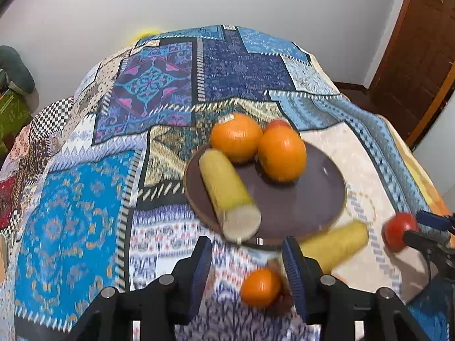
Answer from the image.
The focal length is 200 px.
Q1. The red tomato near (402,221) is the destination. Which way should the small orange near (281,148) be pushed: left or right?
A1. Right.

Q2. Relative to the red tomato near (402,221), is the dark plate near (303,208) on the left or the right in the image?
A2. Left.

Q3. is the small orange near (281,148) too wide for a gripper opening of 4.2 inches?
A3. No.

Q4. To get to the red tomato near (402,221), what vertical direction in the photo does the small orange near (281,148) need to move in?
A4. Down.

